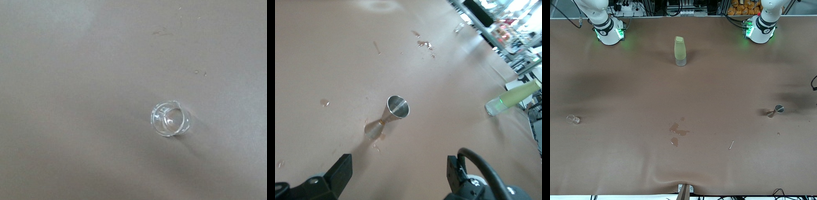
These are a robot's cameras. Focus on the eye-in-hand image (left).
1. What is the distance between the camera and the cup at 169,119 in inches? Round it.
19 in
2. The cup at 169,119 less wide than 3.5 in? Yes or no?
Yes
